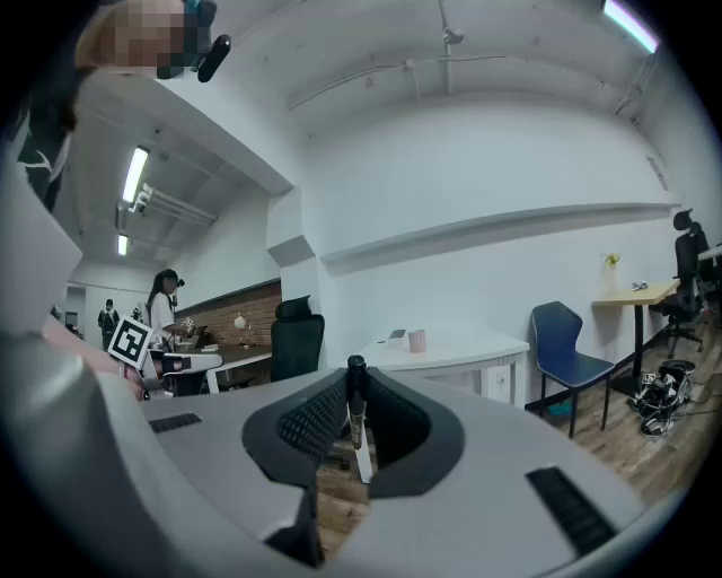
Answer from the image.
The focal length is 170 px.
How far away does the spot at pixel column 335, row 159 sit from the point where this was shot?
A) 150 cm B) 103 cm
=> A
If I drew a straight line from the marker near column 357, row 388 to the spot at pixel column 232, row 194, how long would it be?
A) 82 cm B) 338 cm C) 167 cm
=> B
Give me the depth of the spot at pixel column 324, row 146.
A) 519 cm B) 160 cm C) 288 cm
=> B
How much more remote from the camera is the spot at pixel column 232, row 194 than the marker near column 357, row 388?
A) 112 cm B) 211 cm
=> B
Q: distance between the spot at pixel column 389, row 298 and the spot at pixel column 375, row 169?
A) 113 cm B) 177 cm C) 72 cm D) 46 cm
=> A
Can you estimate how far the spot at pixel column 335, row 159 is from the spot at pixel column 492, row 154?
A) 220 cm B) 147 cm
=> B
